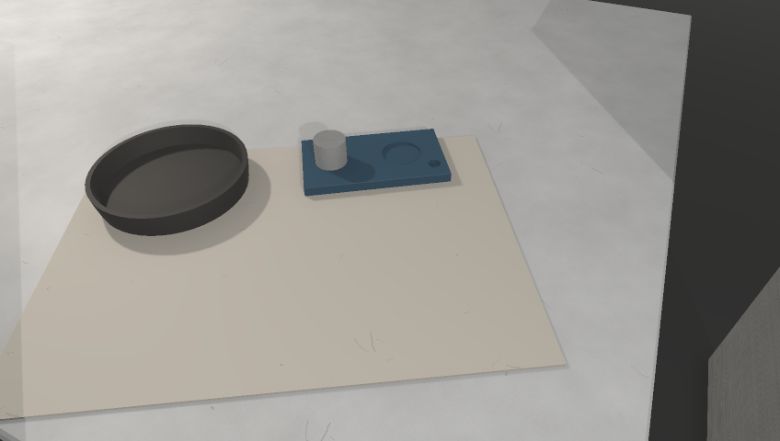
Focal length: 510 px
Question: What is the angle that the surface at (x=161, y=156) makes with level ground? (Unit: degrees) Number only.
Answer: 0

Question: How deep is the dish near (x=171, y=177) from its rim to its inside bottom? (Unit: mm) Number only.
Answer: 17

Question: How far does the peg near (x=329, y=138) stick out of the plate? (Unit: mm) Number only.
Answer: 22

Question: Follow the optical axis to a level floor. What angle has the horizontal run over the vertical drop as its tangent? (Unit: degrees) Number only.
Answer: 47

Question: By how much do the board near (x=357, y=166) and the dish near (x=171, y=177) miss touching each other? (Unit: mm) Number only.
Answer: 43

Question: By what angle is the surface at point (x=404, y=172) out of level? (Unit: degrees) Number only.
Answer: 0

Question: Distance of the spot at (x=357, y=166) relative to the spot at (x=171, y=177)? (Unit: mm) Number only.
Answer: 153

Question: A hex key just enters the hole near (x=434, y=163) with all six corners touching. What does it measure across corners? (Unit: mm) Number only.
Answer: 11

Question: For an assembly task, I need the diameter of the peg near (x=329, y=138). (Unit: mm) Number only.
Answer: 26

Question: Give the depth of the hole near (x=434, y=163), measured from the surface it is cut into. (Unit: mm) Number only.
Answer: 3

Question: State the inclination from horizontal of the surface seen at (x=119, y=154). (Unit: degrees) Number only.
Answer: 83

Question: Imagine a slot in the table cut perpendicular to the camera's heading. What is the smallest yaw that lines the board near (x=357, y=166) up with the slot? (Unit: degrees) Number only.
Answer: 9

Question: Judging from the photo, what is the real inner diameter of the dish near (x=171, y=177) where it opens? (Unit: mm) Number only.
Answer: 115

